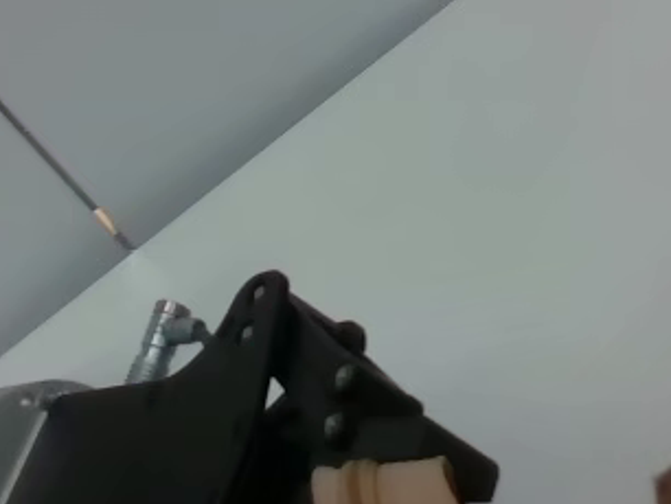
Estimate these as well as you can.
Prompt: Determine whether point (597, 161) is located at a distance greater than 30 centimetres from the camera. (yes/no)
Response: yes

Prompt: Checking: how far is point (551, 413) from my camera right now? A rough figure will do. Write numbers in words.
Response: fifty-three centimetres

Prompt: i need the depth for point (518, 95)
A rough figure will do. Write numbers in words.
Response: sixty-nine centimetres

Prompt: Is the camera more than 100 centimetres away from point (358, 272)? (yes/no)
Response: no

Prompt: Depth to point (367, 40), please. A rough figure will do. Write numbers in words.
Response: eighty centimetres

Prompt: How far back from the lens is point (60, 318)? A rough figure will do. Write numbers in words.
Response: seventy-six centimetres

